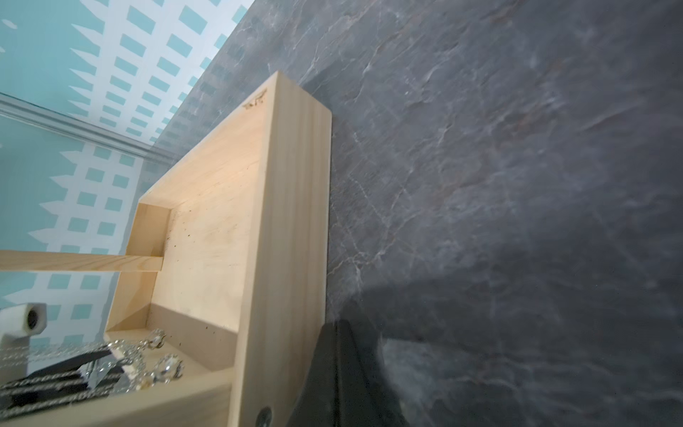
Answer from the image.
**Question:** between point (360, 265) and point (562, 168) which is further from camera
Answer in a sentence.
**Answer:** Point (360, 265) sits farther back.

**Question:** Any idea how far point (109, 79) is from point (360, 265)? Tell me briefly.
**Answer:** Just about 63.4 centimeters.

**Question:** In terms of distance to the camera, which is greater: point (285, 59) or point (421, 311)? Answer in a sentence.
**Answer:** That's point (285, 59).

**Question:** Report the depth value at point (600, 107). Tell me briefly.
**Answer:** 6.4 centimeters, roughly.

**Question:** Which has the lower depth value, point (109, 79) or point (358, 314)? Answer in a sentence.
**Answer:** That would be point (358, 314).

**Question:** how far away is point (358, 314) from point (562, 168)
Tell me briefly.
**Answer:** approx 8.0 centimeters

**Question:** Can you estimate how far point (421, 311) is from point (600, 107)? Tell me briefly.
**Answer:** Around 7.4 centimeters.

